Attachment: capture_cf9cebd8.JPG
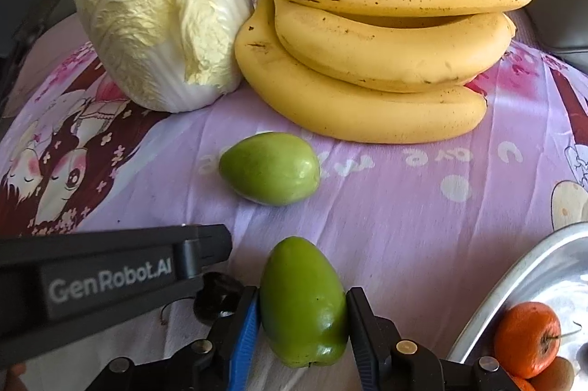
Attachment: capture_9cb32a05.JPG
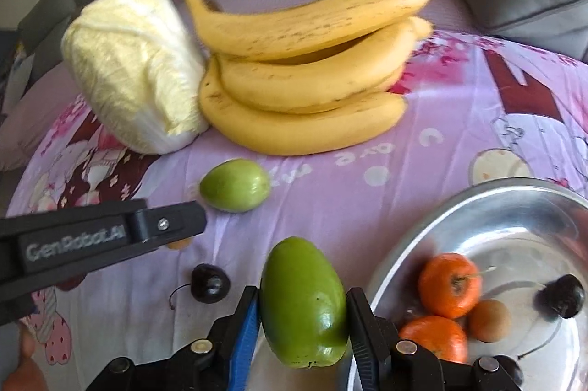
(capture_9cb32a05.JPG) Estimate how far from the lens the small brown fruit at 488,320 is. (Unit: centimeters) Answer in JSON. {"value_cm": 12.3}
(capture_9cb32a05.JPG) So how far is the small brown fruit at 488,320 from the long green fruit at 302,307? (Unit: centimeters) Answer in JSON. {"value_cm": 10.9}
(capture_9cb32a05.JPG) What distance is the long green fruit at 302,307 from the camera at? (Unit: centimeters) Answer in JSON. {"value_cm": 9.8}
